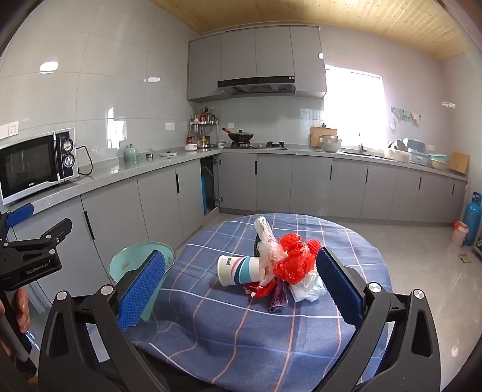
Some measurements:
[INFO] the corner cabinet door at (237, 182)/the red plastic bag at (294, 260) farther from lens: The corner cabinet door.
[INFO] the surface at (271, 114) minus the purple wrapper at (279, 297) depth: 201 centimetres.
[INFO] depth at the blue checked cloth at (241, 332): 25 centimetres.
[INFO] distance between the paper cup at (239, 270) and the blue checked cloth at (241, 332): 12 centimetres.
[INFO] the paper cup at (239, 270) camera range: 35 centimetres.
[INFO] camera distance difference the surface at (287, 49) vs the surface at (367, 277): 130 centimetres.
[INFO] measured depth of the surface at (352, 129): 205 centimetres.
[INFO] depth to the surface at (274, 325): 26 centimetres.
